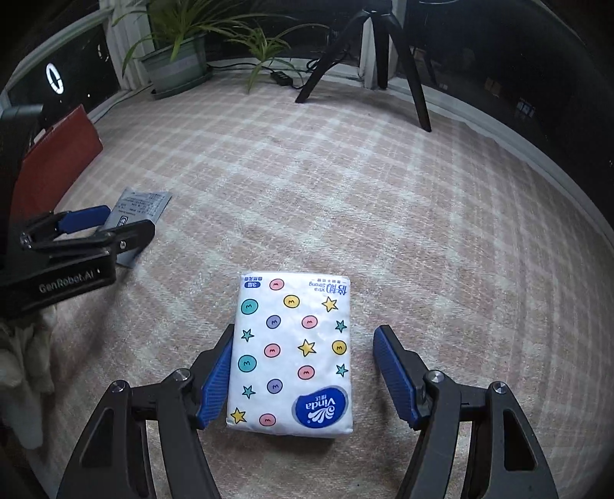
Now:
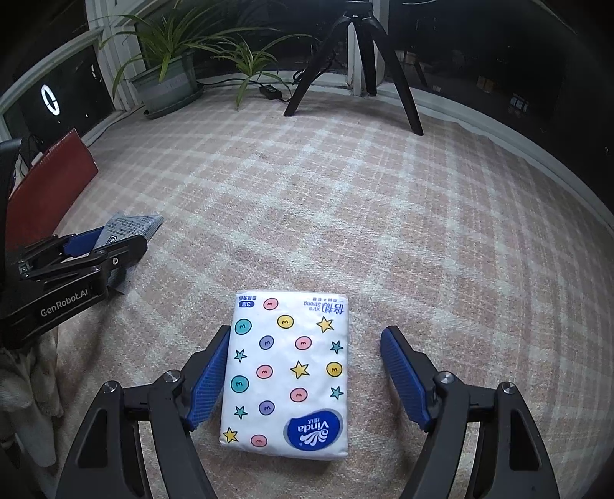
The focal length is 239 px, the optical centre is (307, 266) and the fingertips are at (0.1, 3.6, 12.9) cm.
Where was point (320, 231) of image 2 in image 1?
[331, 215]
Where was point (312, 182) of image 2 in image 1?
[323, 168]
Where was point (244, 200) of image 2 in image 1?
[255, 181]
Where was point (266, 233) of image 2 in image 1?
[278, 214]
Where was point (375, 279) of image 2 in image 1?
[382, 263]
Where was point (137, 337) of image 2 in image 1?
[143, 313]
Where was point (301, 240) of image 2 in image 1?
[313, 222]
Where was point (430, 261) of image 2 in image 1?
[434, 251]
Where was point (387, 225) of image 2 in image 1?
[395, 214]
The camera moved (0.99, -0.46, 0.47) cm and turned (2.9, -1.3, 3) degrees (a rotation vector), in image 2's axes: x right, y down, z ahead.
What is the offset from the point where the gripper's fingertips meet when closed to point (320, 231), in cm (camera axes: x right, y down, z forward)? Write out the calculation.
In image 1: (331, 215)
Lens distortion: small
Without the rotation = (331, 215) rotated by (-2.9, 1.3, -3) degrees = (334, 226)
Disparity in x = 334 - 320 = 14 px
Pixels from centre = 334 - 307 = 27 px
Depth = (focal length * move right - pixels from centre * move ahead) / disparity = (239 * 0.99 - 27 * 0.47) / 14 = (236.61 - 12.69) / 14 = 223.92 / 14 = 16.0 cm
Right of the camera = (x - centre x) * depth / focal length = (320 - 307) * 16.0 / 239 = 0.9 cm
Down from the camera = (y - centre y) * depth / focal length = (231 - 266) * 16.0 / 239 = -2.3 cm
From the fingertips = (right, down, depth) - fingertips = (0.9, -2.3, 16.0) - (0.1, 3.6, 12.9) = (0.8, -5.9, 3.1) cm
Is that point where the fingertips would close? no
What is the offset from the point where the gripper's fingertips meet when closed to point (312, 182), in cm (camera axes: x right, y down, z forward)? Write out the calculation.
In image 1: (323, 168)
Lens distortion: too large to triangulate
Estimated depth ≈ 18.9 cm
Right of the camera ≈ 0.4 cm
Down from the camera ≈ -7.0 cm
From the fingertips = (right, down, depth) - fingertips = (0.4, -7.0, 18.9) - (0.1, 3.6, 12.9) = (0.3, -10.6, 6.0) cm
Is that point where the fingertips would close? no
